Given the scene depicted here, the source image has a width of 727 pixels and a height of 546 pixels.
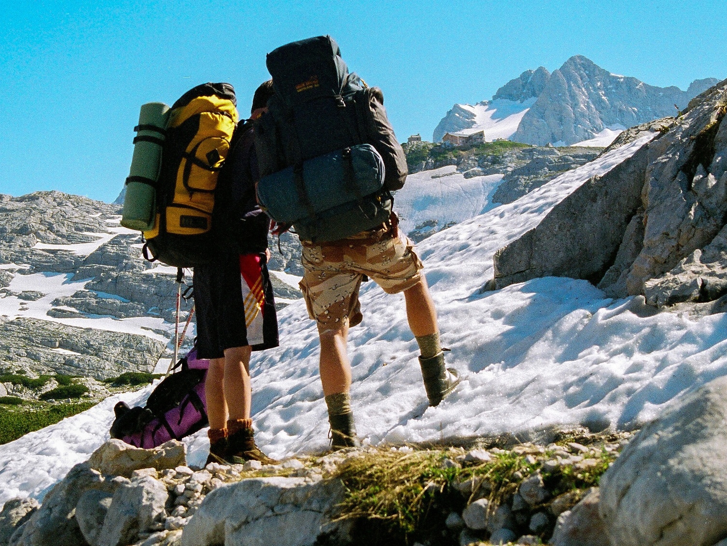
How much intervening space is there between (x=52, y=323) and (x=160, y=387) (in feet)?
248

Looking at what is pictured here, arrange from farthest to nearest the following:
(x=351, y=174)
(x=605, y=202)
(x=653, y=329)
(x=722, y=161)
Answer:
(x=605, y=202), (x=722, y=161), (x=653, y=329), (x=351, y=174)

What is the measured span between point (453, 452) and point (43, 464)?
23.7 ft

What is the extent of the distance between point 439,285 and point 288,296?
70.8 m

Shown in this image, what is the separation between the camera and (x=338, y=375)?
4417 millimetres

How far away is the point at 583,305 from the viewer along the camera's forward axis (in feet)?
20.4

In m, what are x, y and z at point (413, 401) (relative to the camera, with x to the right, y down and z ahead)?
(0.45, 1.14, 5.74)

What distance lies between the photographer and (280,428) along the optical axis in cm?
673

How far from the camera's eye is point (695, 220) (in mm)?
5706

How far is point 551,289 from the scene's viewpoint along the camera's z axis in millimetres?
6936

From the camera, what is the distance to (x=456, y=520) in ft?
9.01

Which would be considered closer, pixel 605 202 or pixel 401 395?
pixel 401 395

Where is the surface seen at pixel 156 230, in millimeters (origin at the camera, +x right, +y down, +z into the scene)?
(-1580, -327, 5001)

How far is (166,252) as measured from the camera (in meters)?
5.06

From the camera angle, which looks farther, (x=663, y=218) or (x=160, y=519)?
(x=663, y=218)

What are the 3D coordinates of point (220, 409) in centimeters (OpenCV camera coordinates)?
(-115, 110, 525)

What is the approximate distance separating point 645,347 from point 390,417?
214 centimetres

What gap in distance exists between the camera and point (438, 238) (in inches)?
532

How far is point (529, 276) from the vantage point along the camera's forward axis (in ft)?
24.8

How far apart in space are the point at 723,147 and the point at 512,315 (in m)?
2.56

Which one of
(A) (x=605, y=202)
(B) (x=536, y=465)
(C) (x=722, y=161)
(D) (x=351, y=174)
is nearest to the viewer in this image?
(B) (x=536, y=465)

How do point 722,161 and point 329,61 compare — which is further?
point 722,161

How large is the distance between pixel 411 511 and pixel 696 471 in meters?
1.30
